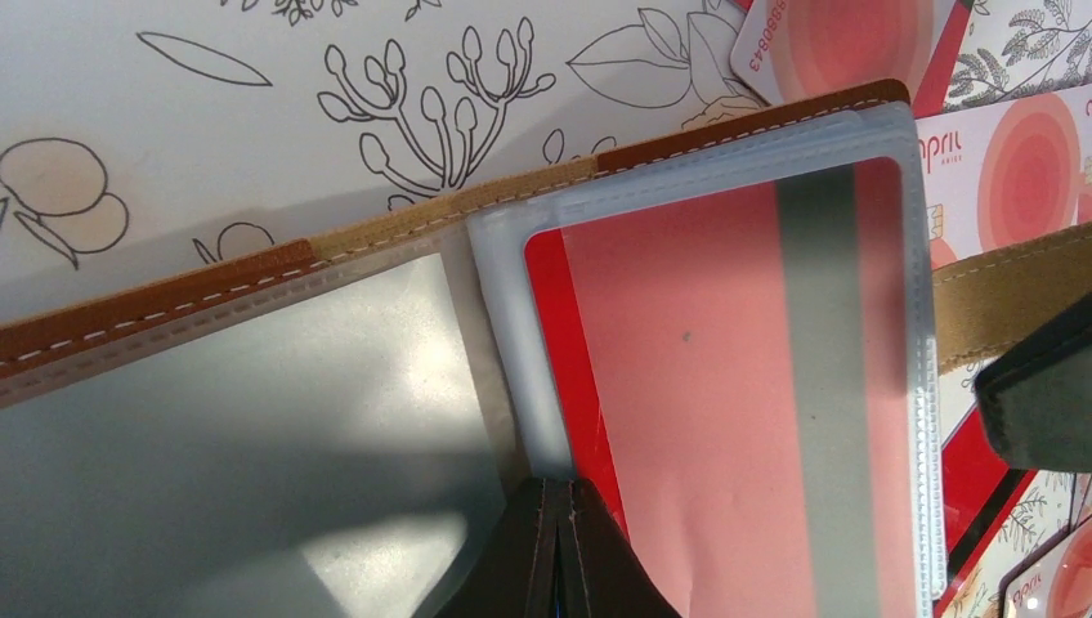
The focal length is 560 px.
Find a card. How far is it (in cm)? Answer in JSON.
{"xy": [707, 295], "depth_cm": 8.2}
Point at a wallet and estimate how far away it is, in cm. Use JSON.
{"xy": [286, 417], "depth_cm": 7.5}
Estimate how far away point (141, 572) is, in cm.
6.9
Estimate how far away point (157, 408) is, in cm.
6.8
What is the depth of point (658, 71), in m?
0.10
